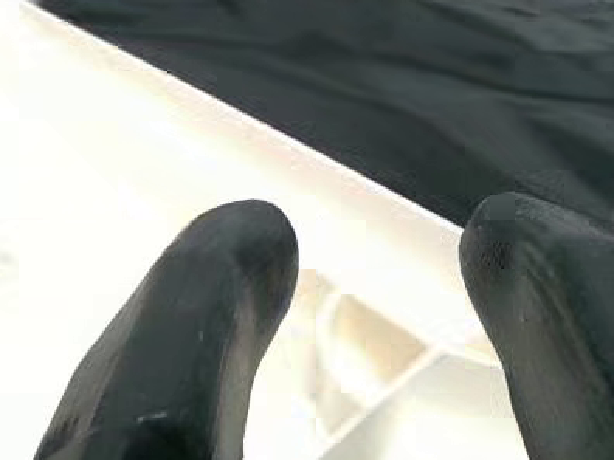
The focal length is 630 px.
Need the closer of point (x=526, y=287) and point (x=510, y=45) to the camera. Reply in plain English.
Point (x=526, y=287) is in front.

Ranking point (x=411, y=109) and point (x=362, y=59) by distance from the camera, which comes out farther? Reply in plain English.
Point (x=362, y=59) is more distant.

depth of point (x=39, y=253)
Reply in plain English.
About 23.5 centimetres.

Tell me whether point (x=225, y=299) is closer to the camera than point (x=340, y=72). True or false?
true

